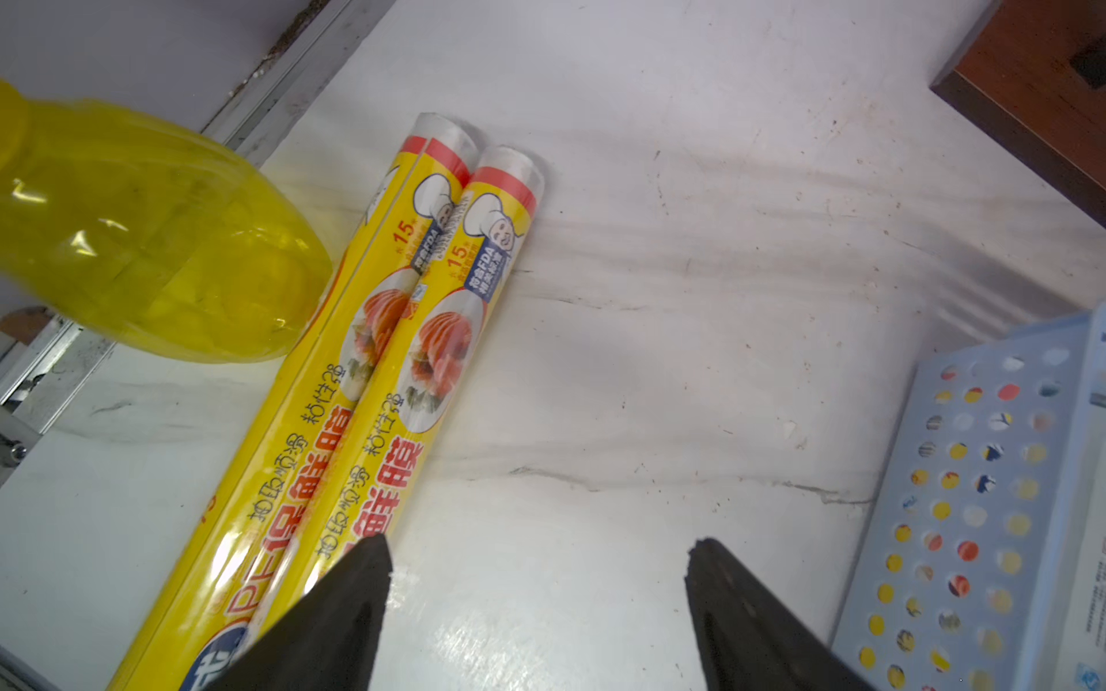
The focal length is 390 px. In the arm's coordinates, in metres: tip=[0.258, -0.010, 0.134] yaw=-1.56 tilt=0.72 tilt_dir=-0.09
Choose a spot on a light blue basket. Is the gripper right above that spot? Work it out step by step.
Light blue basket: pixel (1004, 418)
Where the gripper would land: (526, 497)
Offset right in the picture ≈ 0.212 m
Offset up in the picture ≈ 0.036 m
Picture right, in the arm's axes = (cos(yaw), sin(yaw)) = (cos(-1.56), sin(-1.56)) = (0.011, -1.000)
Picture up, in the arm's axes = (-sin(yaw), cos(yaw)) = (1.000, 0.011)
Move = offset right × picture right + offset up × picture up = 0.212 × (0.011, -1.000) + 0.036 × (1.000, 0.011) = (0.038, -0.212) m
Target = tip + move = (0.258, -0.010) + (0.038, -0.212) = (0.296, -0.222) m
Distance to move = √(0.038² + (-0.212)²) = 0.215 m
Lined up (within 0.02 m)? 0.215 ≥ 0.02, so no
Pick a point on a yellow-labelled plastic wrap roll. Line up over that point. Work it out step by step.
Yellow-labelled plastic wrap roll: pixel (220, 579)
Where the gripper would land: (526, 497)
Offset right in the picture ≈ -0.130 m
Offset up in the picture ≈ -0.026 m
Picture right, in the arm's axes = (cos(yaw), sin(yaw)) = (cos(-1.56), sin(-1.56)) = (0.011, -1.000)
Picture up, in the arm's axes = (-sin(yaw), cos(yaw)) = (1.000, 0.011)
Move = offset right × picture right + offset up × picture up = -0.130 × (0.011, -1.000) + (-0.026) × (1.000, 0.011) = (-0.027, 0.130) m
Target = tip + move = (0.258, -0.010) + (-0.027, 0.130) = (0.231, 0.120) m
Distance to move = √((-0.027)² + 0.130²) = 0.133 m
Lined up before moving (within 0.02 m)? 0.133 ≥ 0.02, so no
